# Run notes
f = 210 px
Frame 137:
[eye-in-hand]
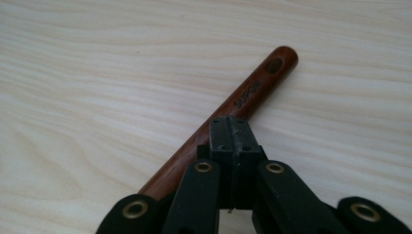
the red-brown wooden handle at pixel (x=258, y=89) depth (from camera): 11.9 cm
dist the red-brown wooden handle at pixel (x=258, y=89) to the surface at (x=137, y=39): 11.0 cm
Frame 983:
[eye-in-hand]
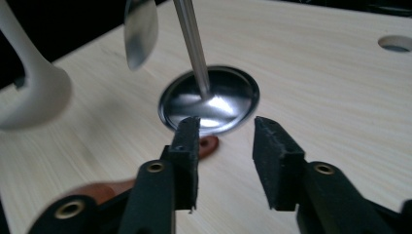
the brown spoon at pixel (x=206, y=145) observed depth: 24.2 cm
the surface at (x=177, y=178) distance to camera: 7.3 cm
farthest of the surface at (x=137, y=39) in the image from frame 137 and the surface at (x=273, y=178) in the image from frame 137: the surface at (x=137, y=39) in the image from frame 137
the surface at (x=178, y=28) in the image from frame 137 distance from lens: 17.3 cm
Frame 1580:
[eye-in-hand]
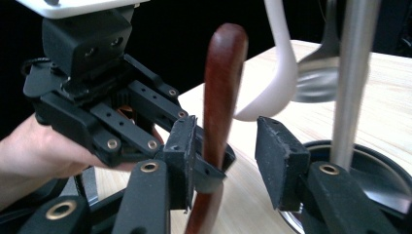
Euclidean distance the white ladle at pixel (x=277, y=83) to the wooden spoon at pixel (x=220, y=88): 12.3 cm
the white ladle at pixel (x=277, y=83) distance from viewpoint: 19.4 cm
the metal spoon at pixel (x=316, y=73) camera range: 24.9 cm
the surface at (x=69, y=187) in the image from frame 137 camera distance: 12.2 cm
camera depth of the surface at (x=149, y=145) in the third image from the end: 13.0 cm
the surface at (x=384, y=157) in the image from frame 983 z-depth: 20.7 cm
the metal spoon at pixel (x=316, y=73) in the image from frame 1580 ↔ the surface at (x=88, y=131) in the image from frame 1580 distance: 24.3 cm
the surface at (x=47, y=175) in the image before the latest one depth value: 26.8 cm
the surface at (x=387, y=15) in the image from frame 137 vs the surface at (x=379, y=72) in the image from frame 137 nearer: the surface at (x=379, y=72) in the image from frame 137
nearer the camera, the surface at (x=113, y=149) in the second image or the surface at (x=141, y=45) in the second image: the surface at (x=141, y=45) in the second image
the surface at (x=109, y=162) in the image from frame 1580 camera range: 12.9 cm
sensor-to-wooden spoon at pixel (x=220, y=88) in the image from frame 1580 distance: 8.8 cm
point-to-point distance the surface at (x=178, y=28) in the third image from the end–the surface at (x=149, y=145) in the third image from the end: 10.0 cm
